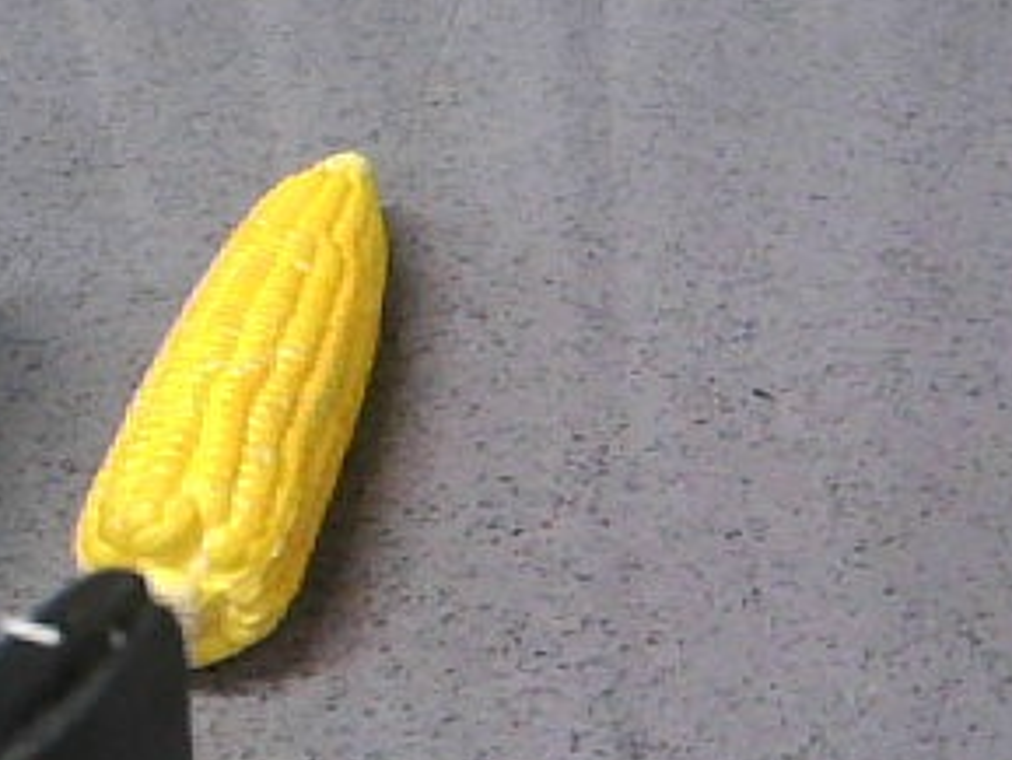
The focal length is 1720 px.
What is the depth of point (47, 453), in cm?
43.5
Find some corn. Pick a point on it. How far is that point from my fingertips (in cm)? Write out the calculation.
Where the fingertips would meet: at (691, 681), depth ≈ 11.7 cm
Corn: at (211, 492), depth ≈ 35.6 cm
Forward = object depth - fingertip depth = 35.6 - 11.7 = 23.9 cm
Right of the fingertips ≈ -9.3 cm
Down from the fingertips ≈ 2.7 cm
Total distance = √(forward² + right² + down²) = √(23.9² + (-9.3)² + 2.7²) = 25.8 cm
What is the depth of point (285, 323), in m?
0.404
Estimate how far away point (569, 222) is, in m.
0.518
